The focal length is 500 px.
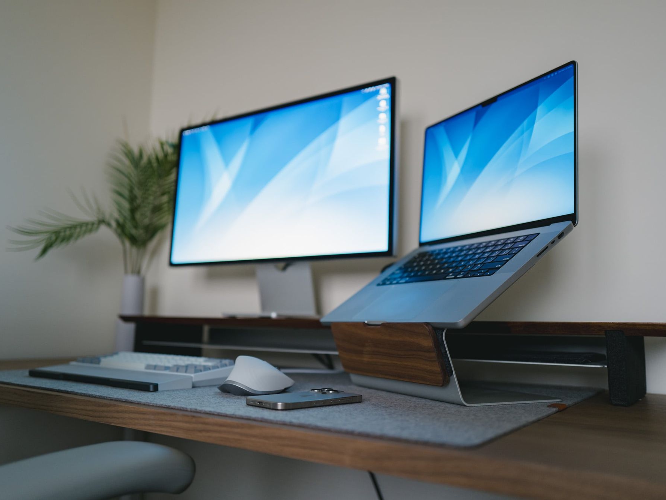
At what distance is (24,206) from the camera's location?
5.13 ft

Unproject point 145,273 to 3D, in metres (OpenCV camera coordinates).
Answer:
(-0.72, 0.09, 1.91)

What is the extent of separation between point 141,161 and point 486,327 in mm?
1382

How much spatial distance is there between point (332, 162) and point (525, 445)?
0.90 m

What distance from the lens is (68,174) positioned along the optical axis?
5.61 ft

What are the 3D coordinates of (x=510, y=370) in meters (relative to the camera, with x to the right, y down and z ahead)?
(0.40, 0.27, 1.13)

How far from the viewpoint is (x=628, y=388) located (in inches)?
30.3

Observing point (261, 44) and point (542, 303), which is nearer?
point (542, 303)

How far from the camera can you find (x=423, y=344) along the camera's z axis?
0.72 meters

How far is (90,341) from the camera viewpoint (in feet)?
5.71

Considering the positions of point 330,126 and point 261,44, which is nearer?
point 330,126

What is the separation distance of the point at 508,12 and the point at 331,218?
69 cm

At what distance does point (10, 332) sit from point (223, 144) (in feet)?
2.85

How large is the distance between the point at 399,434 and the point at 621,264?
77 centimetres

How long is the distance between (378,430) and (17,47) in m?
1.71

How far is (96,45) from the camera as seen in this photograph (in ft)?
6.05

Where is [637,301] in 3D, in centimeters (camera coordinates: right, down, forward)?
(61, 10, 101)

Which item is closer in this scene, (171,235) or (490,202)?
(490,202)

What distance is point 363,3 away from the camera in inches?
60.4

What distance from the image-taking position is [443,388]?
721 mm

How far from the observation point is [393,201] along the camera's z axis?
1162 millimetres

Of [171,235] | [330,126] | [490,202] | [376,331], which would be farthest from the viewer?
[171,235]

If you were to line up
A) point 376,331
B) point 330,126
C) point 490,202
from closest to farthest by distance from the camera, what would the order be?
point 376,331 < point 490,202 < point 330,126
